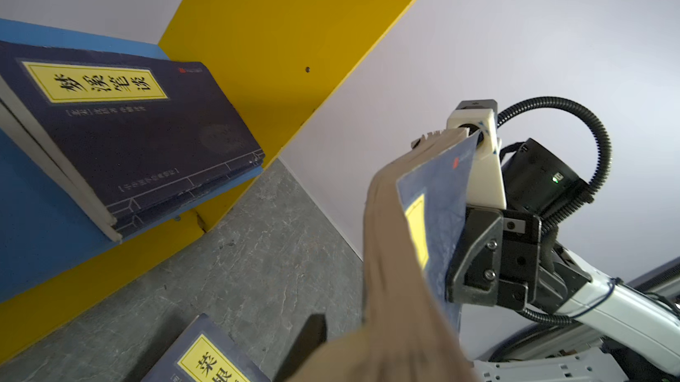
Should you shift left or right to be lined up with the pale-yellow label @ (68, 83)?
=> Left, judging by the image.
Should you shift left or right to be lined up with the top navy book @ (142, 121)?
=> Left, judging by the image.
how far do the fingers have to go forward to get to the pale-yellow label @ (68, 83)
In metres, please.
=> Roughly 0.147 metres ahead of the tips.
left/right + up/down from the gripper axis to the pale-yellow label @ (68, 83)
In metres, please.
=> The gripper should go 0.214 metres left and 0.049 metres up.
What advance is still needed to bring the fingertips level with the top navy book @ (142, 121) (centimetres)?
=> That'd be 16.8 centimetres.
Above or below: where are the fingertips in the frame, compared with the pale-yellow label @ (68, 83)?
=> The fingertips appear below the pale-yellow label @ (68, 83) in the frame.
